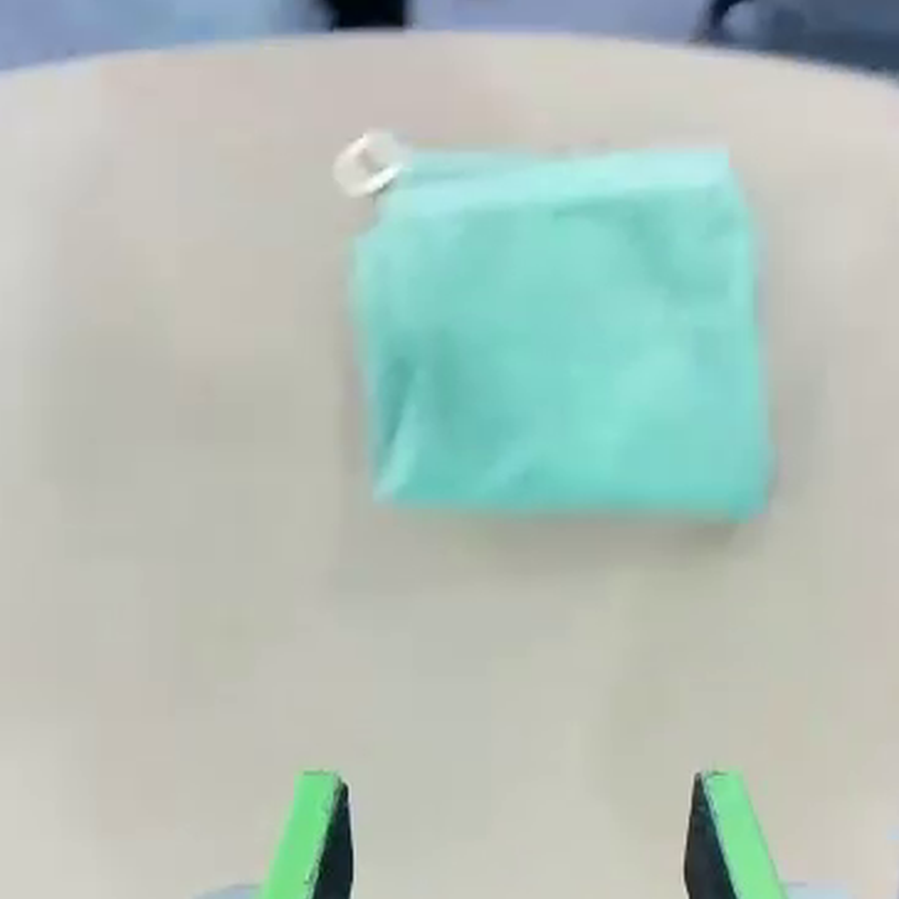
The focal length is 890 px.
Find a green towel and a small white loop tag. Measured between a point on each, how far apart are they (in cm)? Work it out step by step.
Green towel: at (554, 309), depth ≈ 38.7 cm
Small white loop tag: at (369, 166), depth ≈ 41.8 cm
Difference in the image plane ≈ 12.7 cm
Depth difference = 41.8 - 38.7 = 3.1 cm
Distance = √(difference in the image plane² + depth difference²) = √(12.7² + 3.1²) = 13.1 cm
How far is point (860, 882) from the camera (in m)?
0.395
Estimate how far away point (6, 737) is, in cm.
42.7
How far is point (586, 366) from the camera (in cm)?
38.3
